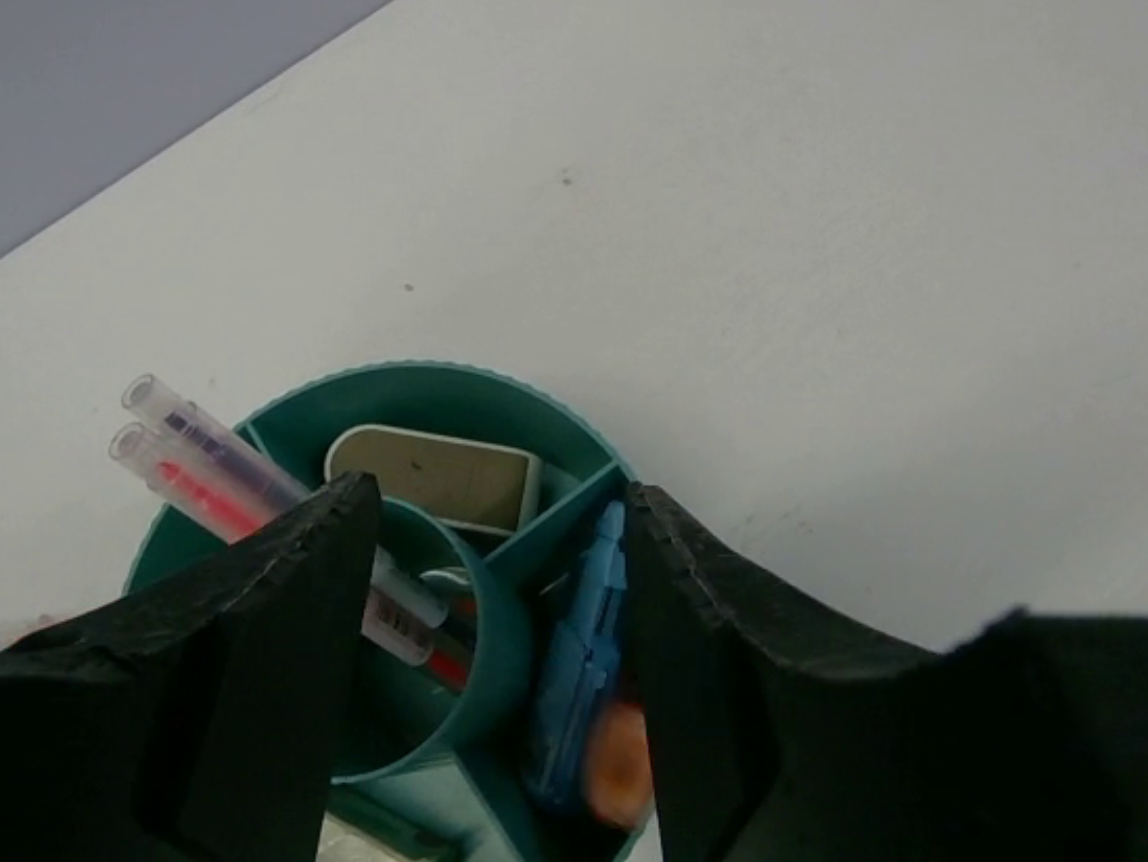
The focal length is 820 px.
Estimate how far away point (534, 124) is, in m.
0.368
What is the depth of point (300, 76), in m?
0.403
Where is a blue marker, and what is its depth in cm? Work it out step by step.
Pixel: (582, 664)
Endpoints: (551, 647), (618, 666)
Apparent size = √((618 - 551)² + (666 - 647)²) = 70 px
Actual size ≈ 1.9 cm
Distance from the camera = focal length · actual size / apparent size = 820 · 1.9 / 70 = 22.3 cm
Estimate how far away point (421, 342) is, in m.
0.337
